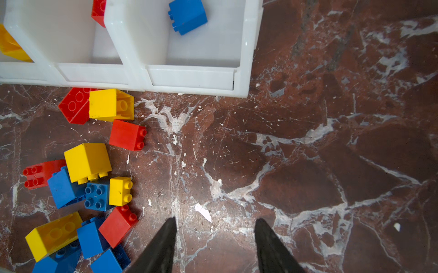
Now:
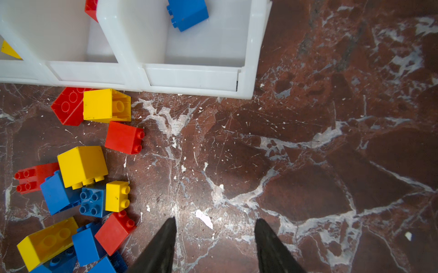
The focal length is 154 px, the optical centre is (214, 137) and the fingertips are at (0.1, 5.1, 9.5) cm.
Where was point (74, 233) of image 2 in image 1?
[79, 227]
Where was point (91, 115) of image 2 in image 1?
[96, 113]
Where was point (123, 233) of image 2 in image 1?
[126, 226]
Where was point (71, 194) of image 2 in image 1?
[77, 188]
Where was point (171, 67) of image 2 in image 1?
[172, 68]
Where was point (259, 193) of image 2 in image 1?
[255, 187]
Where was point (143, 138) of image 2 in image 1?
[145, 136]
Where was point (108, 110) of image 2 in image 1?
[113, 109]
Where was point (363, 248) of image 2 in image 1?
[355, 239]
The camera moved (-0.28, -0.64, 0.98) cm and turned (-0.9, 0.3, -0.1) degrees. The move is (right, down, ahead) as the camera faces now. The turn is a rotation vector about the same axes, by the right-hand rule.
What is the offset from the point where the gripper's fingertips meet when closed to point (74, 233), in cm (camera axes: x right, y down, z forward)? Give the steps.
Same point in image 1: (79, 227)
Lens distortion: small
Corrected for the turn = (79, 227) rotated by (0.9, -0.3, 0.1) degrees = (79, 224)
Parallax in y = 224 - 233 = -9 px, too small to triangulate
Depth by eye ≈ 20.8 cm
Right of the camera ≈ -18.9 cm
Down from the camera ≈ 12.3 cm
Offset = (right, down, depth) - fingertips = (-18.9, 12.3, 20.8) - (0.1, 5.1, 9.5) = (-19.0, 7.2, 11.3) cm
Between the fingers? no
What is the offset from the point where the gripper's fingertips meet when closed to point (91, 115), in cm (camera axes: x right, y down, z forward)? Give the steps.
Same point in image 1: (96, 113)
Lens distortion: small
Corrected for the turn = (96, 113) rotated by (0.9, -0.3, 0.1) degrees = (94, 110)
Parallax in y = 110 - 115 = -5 px, too small to triangulate
Depth by eye ≈ 17.9 cm
Right of the camera ≈ -14.3 cm
Down from the camera ≈ -2.4 cm
Offset = (right, down, depth) - fingertips = (-14.3, -2.4, 17.9) - (0.1, 5.1, 9.5) = (-14.4, -7.5, 8.4) cm
Between the fingers? no
